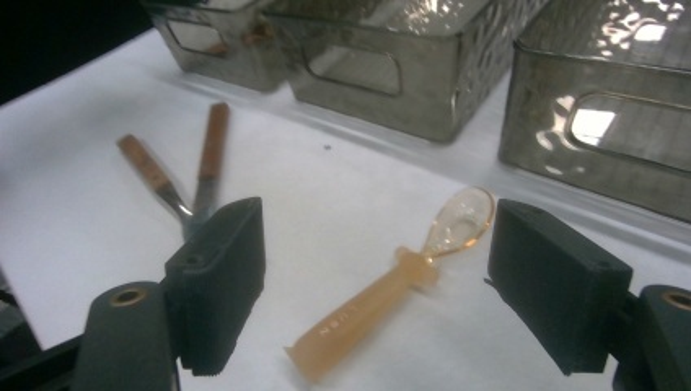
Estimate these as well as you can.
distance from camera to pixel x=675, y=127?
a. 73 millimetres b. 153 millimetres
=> b. 153 millimetres
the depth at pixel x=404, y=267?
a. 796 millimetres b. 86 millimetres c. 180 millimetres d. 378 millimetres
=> c. 180 millimetres
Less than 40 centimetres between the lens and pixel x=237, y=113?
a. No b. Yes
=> b. Yes
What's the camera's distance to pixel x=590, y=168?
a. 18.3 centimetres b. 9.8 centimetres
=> a. 18.3 centimetres
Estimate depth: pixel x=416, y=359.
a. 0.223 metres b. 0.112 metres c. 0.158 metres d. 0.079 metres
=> c. 0.158 metres
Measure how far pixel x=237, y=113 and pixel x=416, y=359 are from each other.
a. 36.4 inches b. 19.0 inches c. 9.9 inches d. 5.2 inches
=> c. 9.9 inches
